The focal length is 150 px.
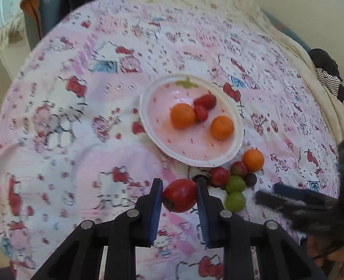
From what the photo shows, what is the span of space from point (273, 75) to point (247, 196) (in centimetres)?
48.8

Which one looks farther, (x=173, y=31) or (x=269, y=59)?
(x=269, y=59)

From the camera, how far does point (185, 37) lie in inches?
16.15

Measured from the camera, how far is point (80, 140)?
0.201m

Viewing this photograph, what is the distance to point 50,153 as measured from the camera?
0.168 meters

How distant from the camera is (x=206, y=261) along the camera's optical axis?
154 millimetres

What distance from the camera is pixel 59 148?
181 mm

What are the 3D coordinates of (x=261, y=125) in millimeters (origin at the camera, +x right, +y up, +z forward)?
(207, 37, 315)

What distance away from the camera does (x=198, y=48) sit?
395 mm

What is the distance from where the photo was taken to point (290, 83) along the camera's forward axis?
19.68 inches

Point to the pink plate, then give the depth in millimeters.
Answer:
(152, 124), 246 millimeters

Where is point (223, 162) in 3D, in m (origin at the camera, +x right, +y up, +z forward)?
(0.081, -0.035, 0.232)

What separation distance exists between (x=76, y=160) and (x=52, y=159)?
0.035 m

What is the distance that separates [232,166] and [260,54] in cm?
57.2

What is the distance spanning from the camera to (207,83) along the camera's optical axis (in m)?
0.312

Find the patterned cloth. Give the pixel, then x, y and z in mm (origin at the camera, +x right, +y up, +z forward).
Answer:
[82,140], at (-133, 1, 202)

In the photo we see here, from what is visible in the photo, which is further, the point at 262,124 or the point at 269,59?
the point at 269,59

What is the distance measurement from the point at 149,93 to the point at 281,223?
0.344 metres

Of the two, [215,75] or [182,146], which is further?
[215,75]

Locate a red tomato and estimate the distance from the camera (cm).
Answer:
[179,195], 11.1 cm
